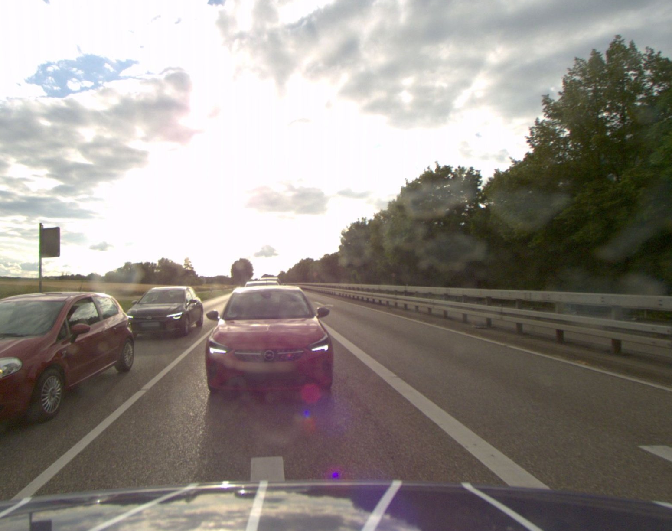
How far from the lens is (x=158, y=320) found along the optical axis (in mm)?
10062

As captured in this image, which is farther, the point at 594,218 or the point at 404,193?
the point at 404,193

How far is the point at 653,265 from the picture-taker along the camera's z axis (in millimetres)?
20660

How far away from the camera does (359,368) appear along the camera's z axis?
24.2 feet

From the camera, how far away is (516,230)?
81.0 ft

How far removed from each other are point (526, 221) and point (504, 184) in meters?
2.50

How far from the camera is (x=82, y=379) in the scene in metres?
4.73

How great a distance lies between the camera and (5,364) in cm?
358

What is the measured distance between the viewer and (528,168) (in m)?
24.4

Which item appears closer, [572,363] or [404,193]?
[572,363]

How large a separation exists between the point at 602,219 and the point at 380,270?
4233 centimetres

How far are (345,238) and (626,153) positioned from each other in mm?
56399

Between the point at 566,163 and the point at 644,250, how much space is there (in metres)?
6.08

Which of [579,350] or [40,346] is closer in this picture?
[40,346]

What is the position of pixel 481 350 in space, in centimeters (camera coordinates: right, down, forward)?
(306, 191, 935)

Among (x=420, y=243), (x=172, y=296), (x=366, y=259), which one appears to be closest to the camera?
(x=172, y=296)

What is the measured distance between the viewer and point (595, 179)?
24.2 m

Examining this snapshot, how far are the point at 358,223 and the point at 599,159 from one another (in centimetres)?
5145

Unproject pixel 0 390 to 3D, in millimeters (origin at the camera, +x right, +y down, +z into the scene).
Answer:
(-3433, 1280, 3417)

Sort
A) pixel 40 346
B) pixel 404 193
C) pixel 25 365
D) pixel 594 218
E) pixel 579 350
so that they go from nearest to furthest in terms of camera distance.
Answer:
pixel 25 365, pixel 40 346, pixel 579 350, pixel 594 218, pixel 404 193

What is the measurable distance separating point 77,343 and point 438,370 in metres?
5.84

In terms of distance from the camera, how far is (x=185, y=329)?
10.8 meters

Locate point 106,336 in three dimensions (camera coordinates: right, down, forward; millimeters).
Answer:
(-3604, 1113, 5571)
